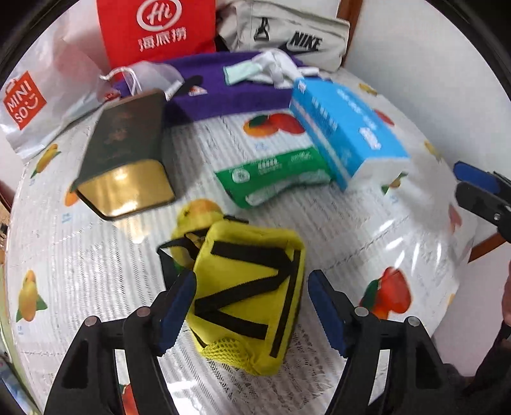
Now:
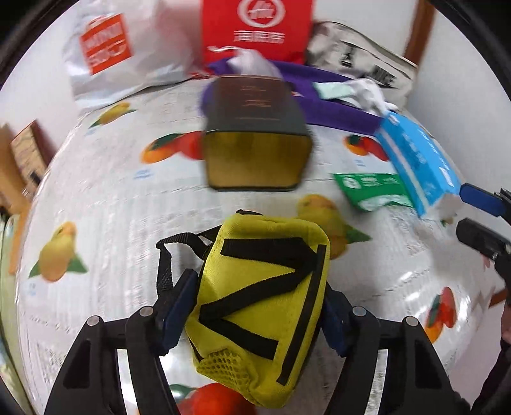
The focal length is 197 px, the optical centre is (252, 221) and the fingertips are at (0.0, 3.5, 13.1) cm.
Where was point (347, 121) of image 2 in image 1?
[252, 102]
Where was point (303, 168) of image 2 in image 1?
[171, 180]
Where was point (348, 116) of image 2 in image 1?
[251, 97]
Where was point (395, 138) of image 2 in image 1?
[305, 107]
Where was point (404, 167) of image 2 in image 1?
[319, 137]
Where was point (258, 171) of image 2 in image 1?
[131, 197]
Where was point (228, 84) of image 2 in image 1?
[104, 119]
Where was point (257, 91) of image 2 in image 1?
[125, 119]
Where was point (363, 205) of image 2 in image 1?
[249, 200]
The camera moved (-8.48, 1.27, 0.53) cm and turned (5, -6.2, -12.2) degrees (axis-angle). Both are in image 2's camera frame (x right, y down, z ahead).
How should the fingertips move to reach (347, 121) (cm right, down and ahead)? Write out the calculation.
Same point in image 1: (252, 102)
Lens distortion: too large to triangulate
Depth by eye ≈ 22.9 cm
Right of the camera ≈ 13.6 cm
Down from the camera ≈ -14.3 cm
Offset = (right, down, depth) − fingertips = (13.6, -14.3, 22.9) − (0.0, 3.5, 13.1) = (13.6, -17.8, 9.8) cm
Is that point where the fingertips would close? no
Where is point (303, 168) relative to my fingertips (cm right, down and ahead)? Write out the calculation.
Same point in image 1: (171, 180)
Lens distortion: too large to triangulate
Depth by eye ≈ 14.9 cm
Right of the camera ≈ 4.1 cm
Down from the camera ≈ -4.3 cm
Offset = (right, down, depth) − fingertips = (4.1, -4.3, 14.9) − (0.0, 3.5, 13.1) = (4.1, -7.8, 1.8) cm
Is that point where the fingertips would close? no
